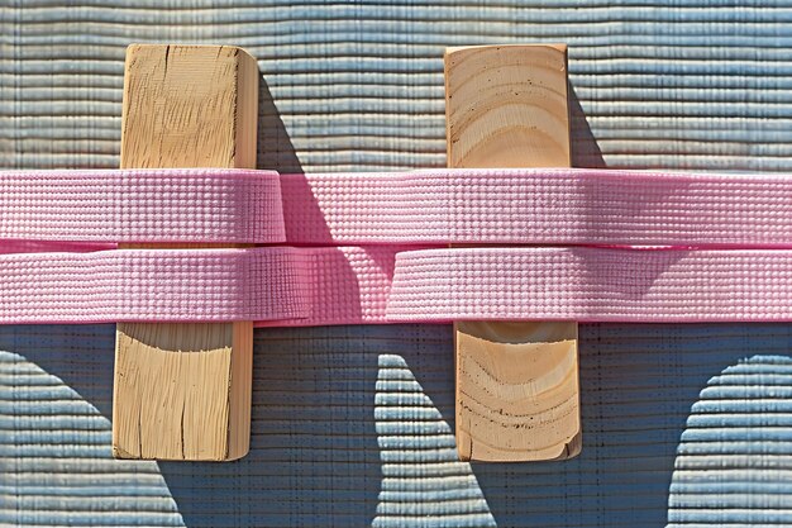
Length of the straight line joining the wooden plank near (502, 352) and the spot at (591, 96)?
10.4 cm
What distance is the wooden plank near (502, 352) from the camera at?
40.6 cm
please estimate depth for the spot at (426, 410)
43.4 cm
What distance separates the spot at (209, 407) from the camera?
40.4 cm
